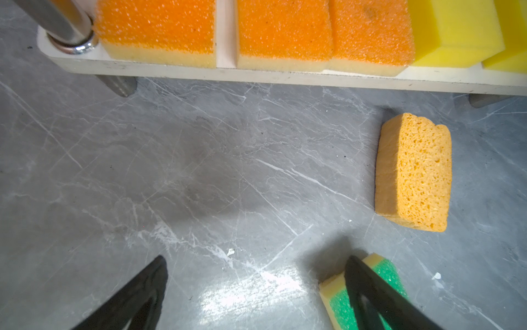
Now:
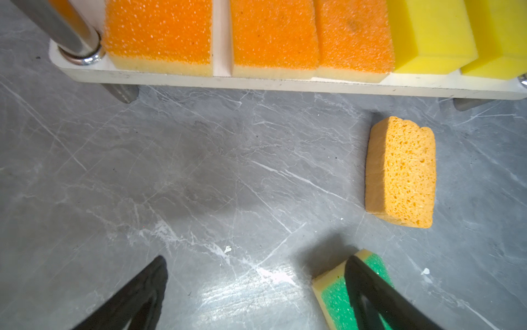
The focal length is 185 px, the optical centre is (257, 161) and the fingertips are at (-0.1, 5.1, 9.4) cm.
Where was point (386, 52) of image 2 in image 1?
[405, 42]
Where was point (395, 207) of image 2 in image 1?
[408, 210]
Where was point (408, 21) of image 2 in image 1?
[431, 8]
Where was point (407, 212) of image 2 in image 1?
[420, 215]
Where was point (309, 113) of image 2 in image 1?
[317, 108]
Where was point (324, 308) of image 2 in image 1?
[332, 315]
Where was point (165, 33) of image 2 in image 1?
[164, 18]
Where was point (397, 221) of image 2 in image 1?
[409, 224]
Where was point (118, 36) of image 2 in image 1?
[112, 21]
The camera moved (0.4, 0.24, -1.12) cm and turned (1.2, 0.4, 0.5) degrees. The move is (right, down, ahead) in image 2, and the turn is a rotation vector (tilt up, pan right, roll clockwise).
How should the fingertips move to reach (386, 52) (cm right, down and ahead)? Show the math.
Match in image 1: (405, 42)
Lens distortion: small
Corrected for the turn = (405, 42) rotated by (-1.2, -0.4, -0.5) degrees = (400, 47)
Disparity in x = 400 - 386 = 14 px
Pixels from centre = 400 - 257 = 143 px
Depth = (focal length * move right - pixels from centre * move ahead) / disparity = (185 * 0.4 - 143 * (-1.12)) / 14 = (74 - (-160.16)) / 14 = 234.16 / 14 = 16.7 cm
Right of the camera ≈ 11.7 cm
Down from the camera ≈ -9.3 cm
From the fingertips = (right, down, depth) - fingertips = (11.7, -9.3, 16.7) - (-0.1, 5.1, 9.4) = (11.8, -14.4, 7.3) cm
Is that point where the fingertips would close? no
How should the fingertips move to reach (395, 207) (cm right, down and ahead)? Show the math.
Match in image 1: (408, 210)
Lens distortion: small
Corrected for the turn = (408, 210) rotated by (-1.2, -0.4, -0.5) degrees = (407, 213)
Disparity in x = 407 - 395 = 12 px
Pixels from centre = 407 - 257 = 150 px
Depth = (focal length * move right - pixels from centre * move ahead) / disparity = (185 * 0.4 - 150 * (-1.12)) / 12 = (74 - (-168)) / 12 = 242 / 12 = 20.2 cm
Right of the camera ≈ 15.2 cm
Down from the camera ≈ 4.7 cm
From the fingertips = (right, down, depth) - fingertips = (15.2, 4.7, 20.2) - (-0.1, 5.1, 9.4) = (15.3, -0.4, 10.8) cm
Is that point where the fingertips would close? no
